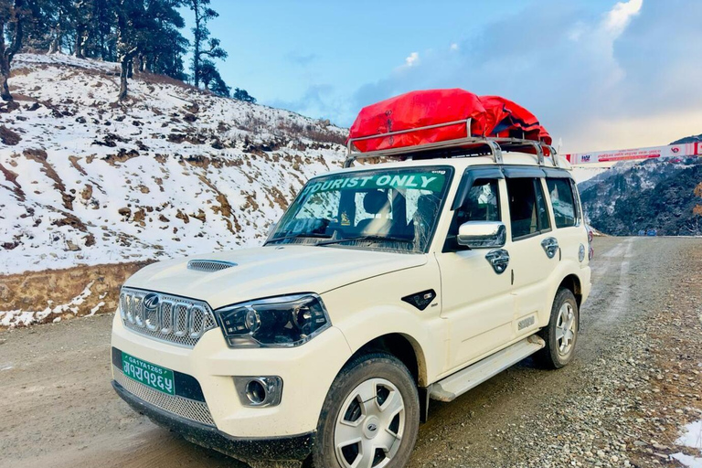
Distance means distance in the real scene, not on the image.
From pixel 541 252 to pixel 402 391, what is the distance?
7.26ft

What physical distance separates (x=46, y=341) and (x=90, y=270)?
189 cm

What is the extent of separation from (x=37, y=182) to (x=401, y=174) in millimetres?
10227

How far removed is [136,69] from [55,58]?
5.52 m

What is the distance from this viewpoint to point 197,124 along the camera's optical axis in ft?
71.1

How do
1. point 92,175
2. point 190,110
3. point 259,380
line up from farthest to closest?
1. point 190,110
2. point 92,175
3. point 259,380

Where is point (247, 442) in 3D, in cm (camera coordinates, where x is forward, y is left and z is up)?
(215, 50, -101)

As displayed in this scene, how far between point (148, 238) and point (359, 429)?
29.1 ft

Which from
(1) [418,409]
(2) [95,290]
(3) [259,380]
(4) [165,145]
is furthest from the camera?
(4) [165,145]

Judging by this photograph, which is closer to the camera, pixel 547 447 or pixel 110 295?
pixel 547 447

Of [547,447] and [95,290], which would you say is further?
[95,290]

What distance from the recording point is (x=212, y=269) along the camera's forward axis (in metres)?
2.75

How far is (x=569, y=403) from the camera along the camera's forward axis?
3.81 metres

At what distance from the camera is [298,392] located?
7.04 ft

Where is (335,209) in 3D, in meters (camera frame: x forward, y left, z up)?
(3.81, 0.14, 0.21)

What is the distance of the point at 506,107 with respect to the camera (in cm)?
427

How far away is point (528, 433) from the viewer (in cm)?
331

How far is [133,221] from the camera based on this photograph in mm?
10609

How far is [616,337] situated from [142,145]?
14.2m

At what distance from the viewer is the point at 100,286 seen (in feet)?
24.1

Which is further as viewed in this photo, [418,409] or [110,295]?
[110,295]

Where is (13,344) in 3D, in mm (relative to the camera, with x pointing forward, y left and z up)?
(5617, 4265, -1391)

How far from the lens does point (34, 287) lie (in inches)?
267
